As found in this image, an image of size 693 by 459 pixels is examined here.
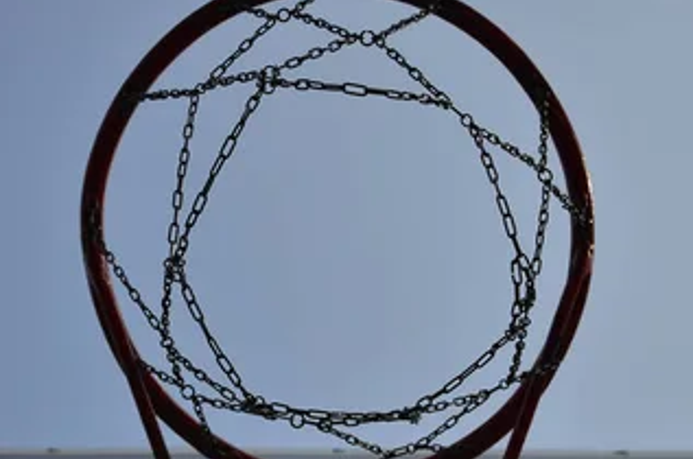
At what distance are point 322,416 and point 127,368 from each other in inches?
13.0

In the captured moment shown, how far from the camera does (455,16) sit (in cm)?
245

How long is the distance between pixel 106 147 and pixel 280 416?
1.77 feet

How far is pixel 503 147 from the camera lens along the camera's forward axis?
2.38m

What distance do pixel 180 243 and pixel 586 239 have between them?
0.68 m

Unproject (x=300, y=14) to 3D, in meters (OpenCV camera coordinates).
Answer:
(-0.08, -0.36, 2.42)

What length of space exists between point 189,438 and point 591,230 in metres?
0.77

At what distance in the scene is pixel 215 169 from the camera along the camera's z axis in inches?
92.7

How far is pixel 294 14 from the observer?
2408mm

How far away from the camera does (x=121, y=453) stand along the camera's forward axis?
330 centimetres

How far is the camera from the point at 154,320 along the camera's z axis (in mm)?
2357

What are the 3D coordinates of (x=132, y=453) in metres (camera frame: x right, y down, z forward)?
(-0.50, 0.52, 3.29)

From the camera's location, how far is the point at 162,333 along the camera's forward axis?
231 cm

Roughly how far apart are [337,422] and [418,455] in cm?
86

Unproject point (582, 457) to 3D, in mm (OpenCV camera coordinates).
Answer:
(554, 536, 3320)

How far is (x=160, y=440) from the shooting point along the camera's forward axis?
2281 mm

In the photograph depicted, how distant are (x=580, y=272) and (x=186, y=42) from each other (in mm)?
766

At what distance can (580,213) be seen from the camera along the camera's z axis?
2403 millimetres
